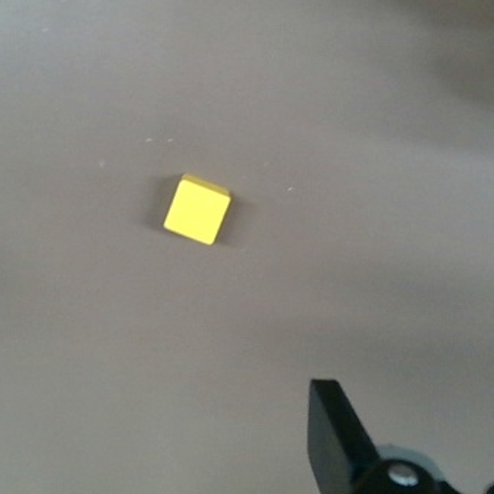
Query: Estimate the distance from the fingertips to the yellow block. Round it. Don't use digits.
Result: thirty-nine centimetres
